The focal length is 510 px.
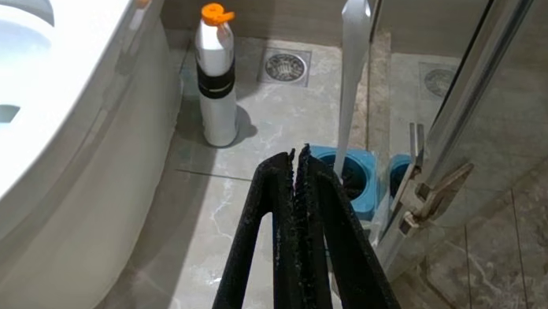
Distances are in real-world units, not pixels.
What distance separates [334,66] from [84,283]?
2.084ft

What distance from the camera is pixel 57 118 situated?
1.385 feet

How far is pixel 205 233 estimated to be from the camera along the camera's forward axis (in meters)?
0.803

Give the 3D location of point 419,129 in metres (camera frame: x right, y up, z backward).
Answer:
(0.136, 0.023, -0.495)

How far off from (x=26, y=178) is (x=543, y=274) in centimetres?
71.6

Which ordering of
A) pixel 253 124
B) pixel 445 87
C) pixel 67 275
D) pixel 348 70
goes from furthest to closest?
pixel 253 124
pixel 67 275
pixel 348 70
pixel 445 87

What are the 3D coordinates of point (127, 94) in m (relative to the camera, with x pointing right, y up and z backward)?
(-0.175, 0.069, -0.590)

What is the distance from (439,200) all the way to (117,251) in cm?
46.8

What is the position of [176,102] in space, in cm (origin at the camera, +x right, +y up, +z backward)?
(-18.5, 9.6, -94.0)

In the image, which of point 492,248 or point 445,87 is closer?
point 445,87

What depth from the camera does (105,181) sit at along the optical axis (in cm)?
68.1

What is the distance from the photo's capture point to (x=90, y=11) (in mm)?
505

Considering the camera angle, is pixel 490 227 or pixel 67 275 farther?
pixel 490 227

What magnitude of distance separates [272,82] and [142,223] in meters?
0.383

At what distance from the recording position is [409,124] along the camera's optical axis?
0.526 metres

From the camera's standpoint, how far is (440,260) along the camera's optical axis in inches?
30.16

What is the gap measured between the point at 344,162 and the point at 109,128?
31.3 cm

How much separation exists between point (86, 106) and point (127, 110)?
164 millimetres

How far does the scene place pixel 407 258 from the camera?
1.992ft

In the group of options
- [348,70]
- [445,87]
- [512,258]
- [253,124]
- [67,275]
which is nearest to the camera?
[445,87]

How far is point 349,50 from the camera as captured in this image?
1.650ft

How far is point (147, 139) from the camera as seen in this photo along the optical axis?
804 mm

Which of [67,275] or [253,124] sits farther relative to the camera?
[253,124]
